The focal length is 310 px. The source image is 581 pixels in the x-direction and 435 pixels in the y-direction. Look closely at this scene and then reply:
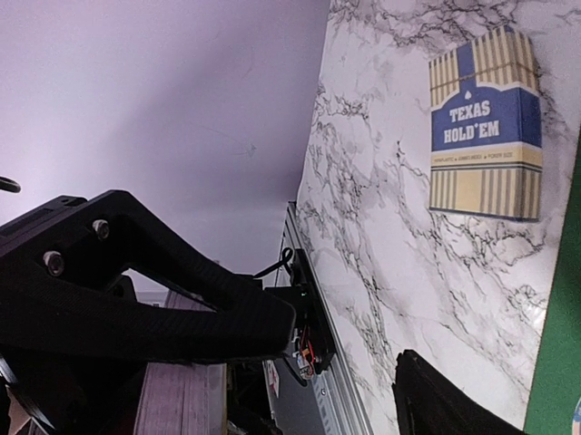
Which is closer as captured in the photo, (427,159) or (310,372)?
(427,159)

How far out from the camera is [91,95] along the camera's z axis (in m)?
0.42

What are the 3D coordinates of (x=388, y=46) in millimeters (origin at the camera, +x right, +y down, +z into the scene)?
(92, -148, 237)

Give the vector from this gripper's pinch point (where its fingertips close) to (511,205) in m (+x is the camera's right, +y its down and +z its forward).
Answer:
(0.095, -0.056, 0.014)

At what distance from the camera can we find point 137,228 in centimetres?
9.2

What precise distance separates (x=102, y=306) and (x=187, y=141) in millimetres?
477

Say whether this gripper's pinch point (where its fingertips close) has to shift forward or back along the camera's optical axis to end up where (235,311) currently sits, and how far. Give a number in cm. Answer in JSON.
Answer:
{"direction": "back", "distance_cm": 2.1}

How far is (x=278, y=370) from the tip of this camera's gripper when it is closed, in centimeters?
62.4

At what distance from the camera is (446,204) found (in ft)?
0.50

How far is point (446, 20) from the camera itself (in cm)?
16.1

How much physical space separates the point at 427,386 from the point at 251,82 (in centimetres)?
47.6

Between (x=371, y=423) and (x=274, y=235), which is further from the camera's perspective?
(x=274, y=235)

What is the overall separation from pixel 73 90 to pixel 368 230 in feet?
1.61

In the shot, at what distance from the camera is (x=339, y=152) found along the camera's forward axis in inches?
14.05

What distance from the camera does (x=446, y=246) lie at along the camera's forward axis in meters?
0.17

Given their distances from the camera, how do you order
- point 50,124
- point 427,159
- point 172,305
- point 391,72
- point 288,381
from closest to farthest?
point 172,305 → point 427,159 → point 391,72 → point 50,124 → point 288,381

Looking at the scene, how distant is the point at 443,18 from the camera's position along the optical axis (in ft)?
0.54

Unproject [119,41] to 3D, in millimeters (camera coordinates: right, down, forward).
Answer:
(-250, -266, 382)

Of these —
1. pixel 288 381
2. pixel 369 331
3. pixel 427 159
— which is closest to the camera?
pixel 427 159

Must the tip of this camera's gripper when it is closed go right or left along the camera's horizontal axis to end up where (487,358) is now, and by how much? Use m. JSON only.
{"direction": "right", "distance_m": 0.108}

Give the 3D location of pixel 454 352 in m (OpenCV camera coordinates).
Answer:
(0.103, 0.083, 0.157)

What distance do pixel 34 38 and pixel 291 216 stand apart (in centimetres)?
55.8

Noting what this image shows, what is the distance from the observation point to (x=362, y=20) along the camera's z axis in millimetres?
281

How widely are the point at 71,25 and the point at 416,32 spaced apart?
481mm

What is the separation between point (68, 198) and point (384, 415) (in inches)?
10.78

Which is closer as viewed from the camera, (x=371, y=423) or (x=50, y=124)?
(x=371, y=423)

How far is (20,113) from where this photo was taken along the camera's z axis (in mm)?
399
